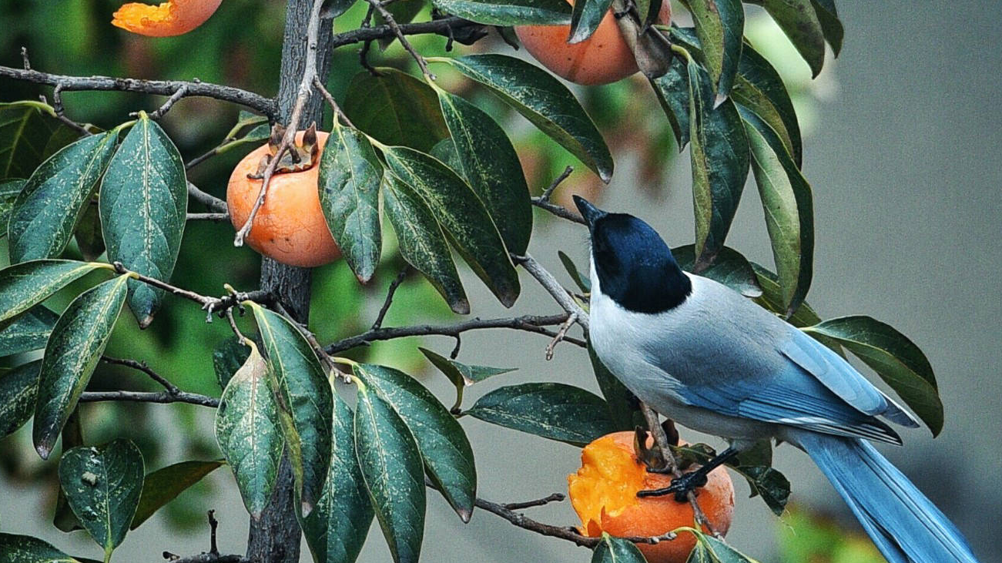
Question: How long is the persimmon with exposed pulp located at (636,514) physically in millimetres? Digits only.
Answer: 68

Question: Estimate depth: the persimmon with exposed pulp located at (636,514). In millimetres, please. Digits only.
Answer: 890

